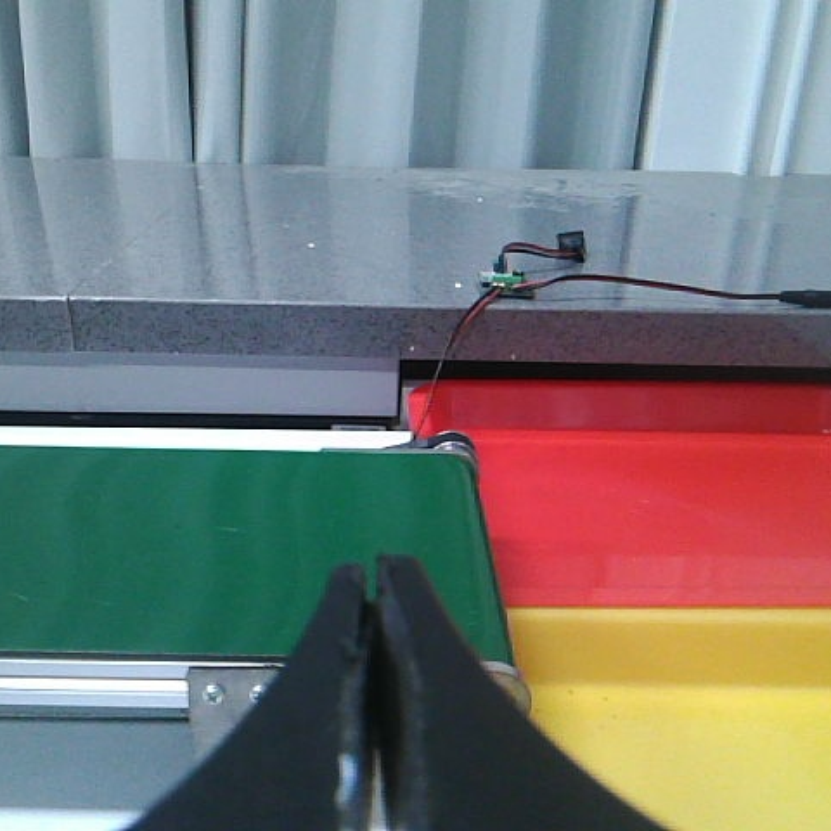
depth of the yellow tray at (736, 717) ... 354 millimeters.
depth of the green belt at (132, 546) ... 345 millimeters.
the green belt at (132, 546) sideways correction ... Left by 99 millimeters.
TCP aim correction toward the yellow tray at (736, 717) ... Right by 148 millimeters and down by 178 millimeters.
